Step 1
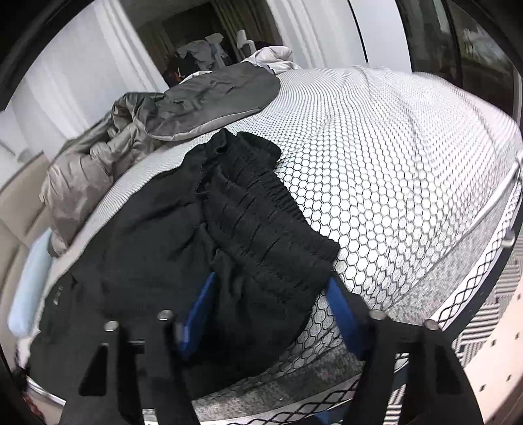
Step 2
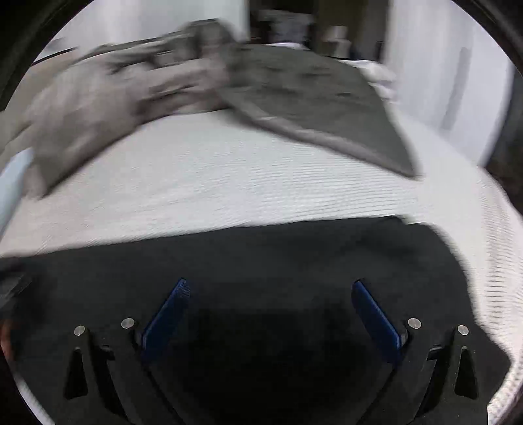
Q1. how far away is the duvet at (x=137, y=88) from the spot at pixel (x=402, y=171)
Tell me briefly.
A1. Roughly 74 centimeters.

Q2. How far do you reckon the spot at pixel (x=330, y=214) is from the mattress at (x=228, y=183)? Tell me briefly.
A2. 15 centimeters

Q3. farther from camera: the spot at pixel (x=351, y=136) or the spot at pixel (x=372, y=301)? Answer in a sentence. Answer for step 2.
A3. The farther one is the spot at pixel (x=351, y=136).

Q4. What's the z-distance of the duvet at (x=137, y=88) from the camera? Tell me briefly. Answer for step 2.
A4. Estimated at 42 centimeters.

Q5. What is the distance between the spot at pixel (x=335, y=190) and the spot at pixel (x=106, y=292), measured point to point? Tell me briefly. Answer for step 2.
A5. Straight line: 31 centimeters.

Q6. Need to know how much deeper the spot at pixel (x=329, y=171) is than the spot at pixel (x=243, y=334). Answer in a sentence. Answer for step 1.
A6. The gap is 7 centimeters.

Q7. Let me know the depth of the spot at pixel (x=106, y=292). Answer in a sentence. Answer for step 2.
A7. It's roughly 15 centimeters from the lens.

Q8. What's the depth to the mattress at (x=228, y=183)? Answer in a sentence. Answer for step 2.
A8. I'd say 27 centimeters.

